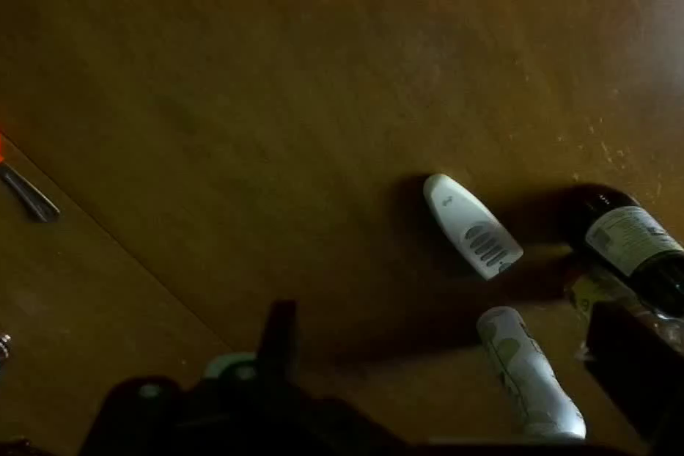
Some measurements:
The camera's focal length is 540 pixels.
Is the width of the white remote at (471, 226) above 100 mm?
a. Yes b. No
b. No
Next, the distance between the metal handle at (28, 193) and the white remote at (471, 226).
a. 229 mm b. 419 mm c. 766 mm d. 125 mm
b. 419 mm
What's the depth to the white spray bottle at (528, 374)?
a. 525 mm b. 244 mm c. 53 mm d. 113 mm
a. 525 mm
